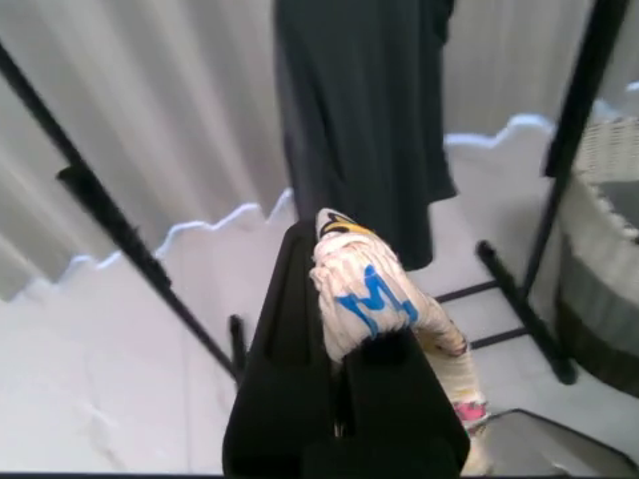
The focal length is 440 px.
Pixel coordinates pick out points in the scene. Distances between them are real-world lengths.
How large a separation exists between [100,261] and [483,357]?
47.94 inches

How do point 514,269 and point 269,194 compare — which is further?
point 269,194

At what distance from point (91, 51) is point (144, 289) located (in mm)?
704

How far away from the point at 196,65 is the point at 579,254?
932mm

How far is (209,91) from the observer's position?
1.111 metres

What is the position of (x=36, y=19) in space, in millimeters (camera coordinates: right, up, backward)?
(-636, 497, -908)

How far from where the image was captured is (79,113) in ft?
3.580

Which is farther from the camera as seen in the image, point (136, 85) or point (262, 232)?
point (262, 232)

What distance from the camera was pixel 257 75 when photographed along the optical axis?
1.126m

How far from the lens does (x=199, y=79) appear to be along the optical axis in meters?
1.086

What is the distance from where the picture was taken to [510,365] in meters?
1.027

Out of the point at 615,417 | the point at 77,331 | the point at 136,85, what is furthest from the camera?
the point at 77,331

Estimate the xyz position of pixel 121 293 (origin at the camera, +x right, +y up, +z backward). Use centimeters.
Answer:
(-63.4, -17.4, -133.0)

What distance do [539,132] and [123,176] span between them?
4.452 feet

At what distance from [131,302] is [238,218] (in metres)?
0.443

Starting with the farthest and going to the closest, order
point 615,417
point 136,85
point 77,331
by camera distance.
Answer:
1. point 77,331
2. point 136,85
3. point 615,417

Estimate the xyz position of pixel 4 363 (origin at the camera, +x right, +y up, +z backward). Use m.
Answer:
(-0.966, -0.384, -1.228)

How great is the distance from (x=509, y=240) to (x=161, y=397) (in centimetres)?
104.1

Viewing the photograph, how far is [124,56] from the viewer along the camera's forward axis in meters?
1.007

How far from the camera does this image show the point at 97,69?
40.01 inches

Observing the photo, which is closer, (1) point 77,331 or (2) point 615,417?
(2) point 615,417

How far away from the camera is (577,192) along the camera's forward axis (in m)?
0.769

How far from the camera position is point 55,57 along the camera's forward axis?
0.979 m
